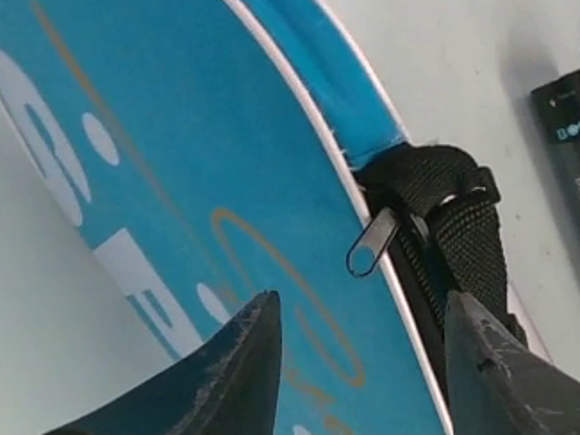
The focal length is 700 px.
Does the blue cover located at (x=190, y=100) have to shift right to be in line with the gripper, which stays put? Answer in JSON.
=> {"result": true}
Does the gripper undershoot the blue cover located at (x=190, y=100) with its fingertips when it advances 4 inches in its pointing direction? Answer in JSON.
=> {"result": false}
